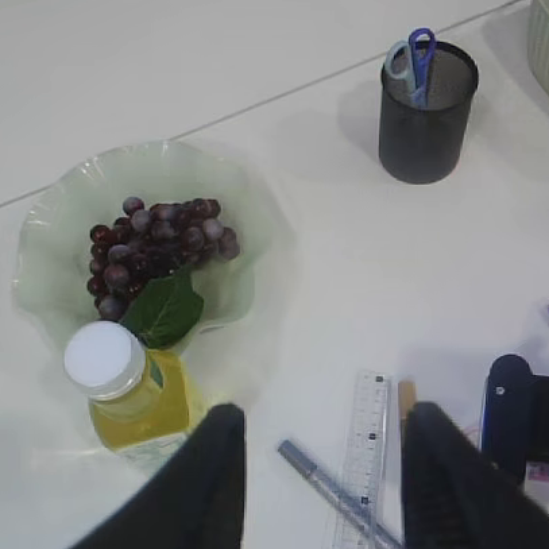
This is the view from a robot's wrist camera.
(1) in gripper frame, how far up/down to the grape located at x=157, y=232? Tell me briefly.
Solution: The gripper should go 89 mm down.
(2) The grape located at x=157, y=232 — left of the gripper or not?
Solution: Yep
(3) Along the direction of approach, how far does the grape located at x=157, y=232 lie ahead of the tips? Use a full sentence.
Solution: The axial distance from the jaws to the grape located at x=157, y=232 is 413 mm.
